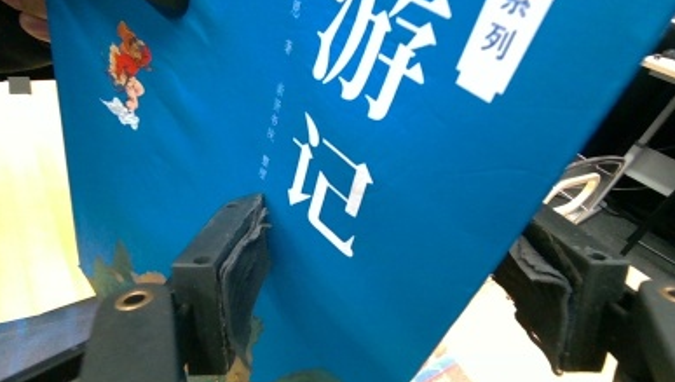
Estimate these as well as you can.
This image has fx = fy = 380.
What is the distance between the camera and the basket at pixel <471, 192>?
no basket in this image
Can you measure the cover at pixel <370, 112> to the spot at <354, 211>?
2.5 cm
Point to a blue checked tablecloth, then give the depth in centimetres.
not in the image
